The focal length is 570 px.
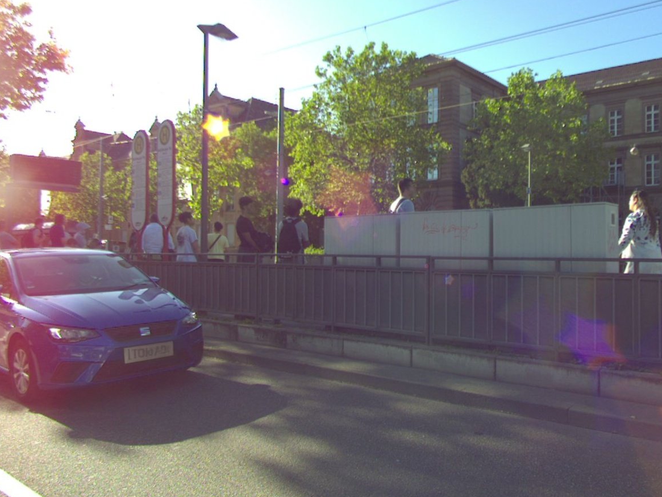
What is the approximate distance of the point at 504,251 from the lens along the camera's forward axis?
550cm

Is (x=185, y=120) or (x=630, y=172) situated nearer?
(x=185, y=120)

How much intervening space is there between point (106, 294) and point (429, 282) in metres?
3.59

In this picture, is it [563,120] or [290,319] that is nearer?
[290,319]

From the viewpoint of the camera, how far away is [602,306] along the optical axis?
4749mm

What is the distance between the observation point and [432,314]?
593 cm

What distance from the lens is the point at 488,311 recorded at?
17.9 feet

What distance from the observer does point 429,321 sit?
19.6 feet

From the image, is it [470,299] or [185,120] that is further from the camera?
[185,120]

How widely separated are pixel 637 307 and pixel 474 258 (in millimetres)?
1642

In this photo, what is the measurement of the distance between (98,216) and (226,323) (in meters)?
52.2

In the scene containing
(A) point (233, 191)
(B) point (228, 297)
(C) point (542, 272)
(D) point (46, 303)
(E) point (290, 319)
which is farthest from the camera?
(A) point (233, 191)

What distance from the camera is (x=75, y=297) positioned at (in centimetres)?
632

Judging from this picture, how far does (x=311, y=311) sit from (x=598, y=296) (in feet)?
11.7

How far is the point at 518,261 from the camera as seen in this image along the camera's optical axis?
5399 millimetres

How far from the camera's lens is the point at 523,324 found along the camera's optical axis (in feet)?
17.2

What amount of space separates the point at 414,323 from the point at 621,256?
225 centimetres

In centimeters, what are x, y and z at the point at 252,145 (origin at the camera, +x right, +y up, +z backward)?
(-704, 914, -5266)

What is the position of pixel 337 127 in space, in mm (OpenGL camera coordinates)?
(543, 8399, -40522)

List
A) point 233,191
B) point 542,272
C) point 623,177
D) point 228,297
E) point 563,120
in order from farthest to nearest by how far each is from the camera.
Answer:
point 233,191 → point 623,177 → point 563,120 → point 228,297 → point 542,272

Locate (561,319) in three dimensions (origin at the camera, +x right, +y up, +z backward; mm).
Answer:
(2103, -628, -4985)

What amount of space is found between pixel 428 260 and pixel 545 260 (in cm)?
136

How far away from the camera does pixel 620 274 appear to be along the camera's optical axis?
4617 millimetres
